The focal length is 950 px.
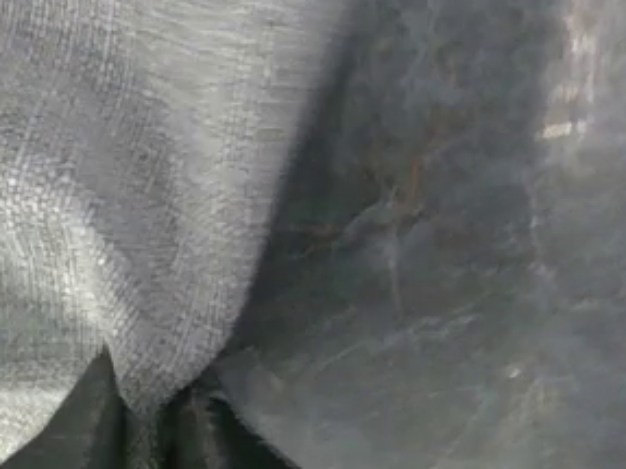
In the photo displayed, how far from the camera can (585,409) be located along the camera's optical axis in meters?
0.14

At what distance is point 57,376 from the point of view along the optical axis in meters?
0.14

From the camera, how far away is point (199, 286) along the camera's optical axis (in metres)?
0.14

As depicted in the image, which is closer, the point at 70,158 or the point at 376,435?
the point at 70,158

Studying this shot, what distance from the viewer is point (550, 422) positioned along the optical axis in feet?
0.48

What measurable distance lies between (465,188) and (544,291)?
0.062 ft

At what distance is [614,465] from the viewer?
0.486 feet

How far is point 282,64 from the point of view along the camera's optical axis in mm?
129

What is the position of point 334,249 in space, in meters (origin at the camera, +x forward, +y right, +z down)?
(0.141, 0.003, 0.002)

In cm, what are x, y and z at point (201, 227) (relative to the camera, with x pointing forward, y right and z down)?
(13.4, -1.6, -0.1)

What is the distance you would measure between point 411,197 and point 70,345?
5.5 centimetres

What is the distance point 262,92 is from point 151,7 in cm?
1.9

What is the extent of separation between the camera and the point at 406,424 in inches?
5.90

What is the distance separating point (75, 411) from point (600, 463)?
81mm

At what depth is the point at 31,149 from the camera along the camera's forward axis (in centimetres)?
12.8

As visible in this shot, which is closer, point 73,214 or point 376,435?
point 73,214

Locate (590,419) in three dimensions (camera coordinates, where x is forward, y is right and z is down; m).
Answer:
(0.146, 0.040, 0.027)

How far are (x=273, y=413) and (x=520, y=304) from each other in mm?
42

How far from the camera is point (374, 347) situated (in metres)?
0.15

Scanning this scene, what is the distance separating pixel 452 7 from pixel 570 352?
0.05m
